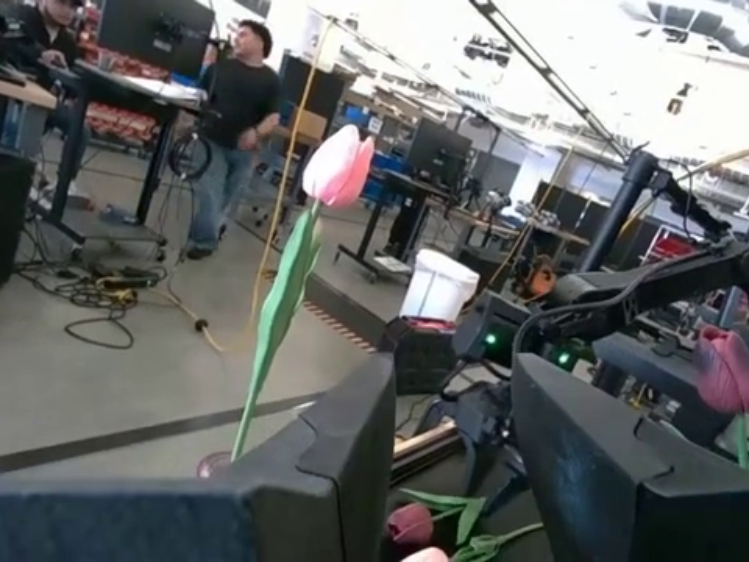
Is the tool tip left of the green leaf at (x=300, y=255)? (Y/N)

N

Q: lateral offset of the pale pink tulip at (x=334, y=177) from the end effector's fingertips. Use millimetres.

Left: 50 millimetres

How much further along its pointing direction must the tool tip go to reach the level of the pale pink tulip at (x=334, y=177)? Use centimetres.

16.7 centimetres

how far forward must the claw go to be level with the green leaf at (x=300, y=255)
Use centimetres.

15.3 centimetres

